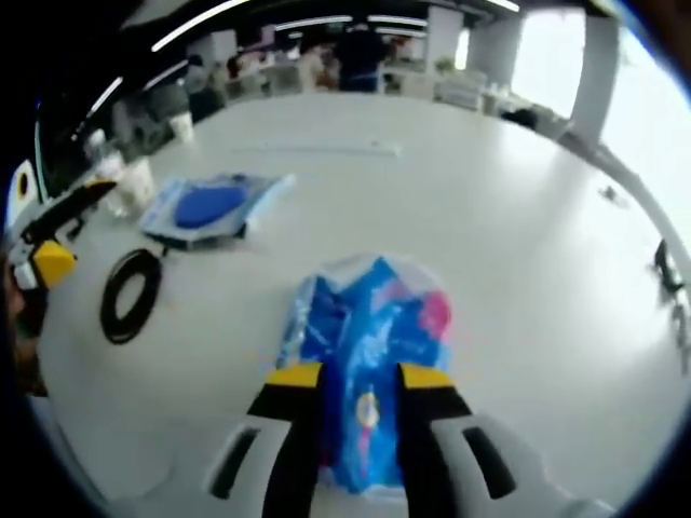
Depth to the spot at x=524, y=186, please.
[A] 57.0 centimeters
[B] 29.4 centimeters
Answer: [B] 29.4 centimeters
I want the one farther from the camera, the spot at x=230, y=275 or the spot at x=420, y=404.
[A] the spot at x=420, y=404
[B] the spot at x=230, y=275
Answer: [B] the spot at x=230, y=275
i need the depth for the spot at x=452, y=246
[A] 20.1 centimeters
[B] 7.7 centimeters
[C] 12.4 centimeters
Answer: [A] 20.1 centimeters
Is it the spot at x=532, y=180 or the spot at x=258, y=140 that's closer to the camera?
[A] the spot at x=258, y=140
[B] the spot at x=532, y=180
Answer: [B] the spot at x=532, y=180
Looking at this photo, what's the depth of the spot at x=259, y=264?
[A] 38.2 centimeters
[B] 78.9 centimeters
[C] 18.4 centimeters
[D] 8.9 centimeters
Answer: [C] 18.4 centimeters
How much distance lies between the spot at x=420, y=404 and the spot at x=258, y=140, point to point?
[A] 47.1 centimeters
[B] 153.9 centimeters
[C] 69.9 centimeters
[D] 103.7 centimeters
Answer: [A] 47.1 centimeters
